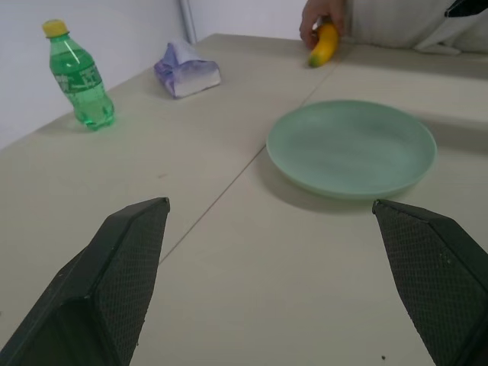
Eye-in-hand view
Could a parallel gripper set to 3 cm close around the yellow banana? Answer yes or no. no
Could you estimate how far the yellow banana is from the camera? 60.6 cm
